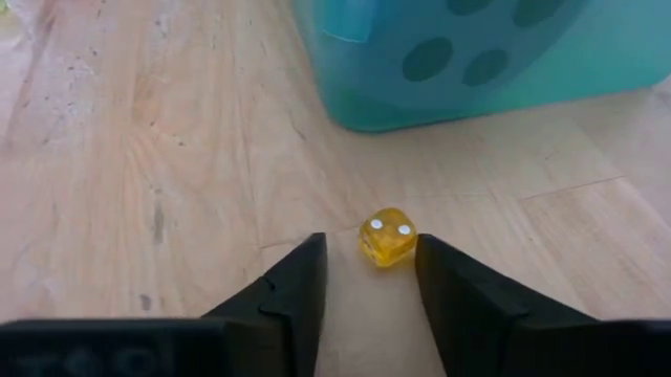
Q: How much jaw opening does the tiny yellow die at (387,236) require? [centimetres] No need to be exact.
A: 2 cm
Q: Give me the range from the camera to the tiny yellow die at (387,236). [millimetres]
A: 110 mm
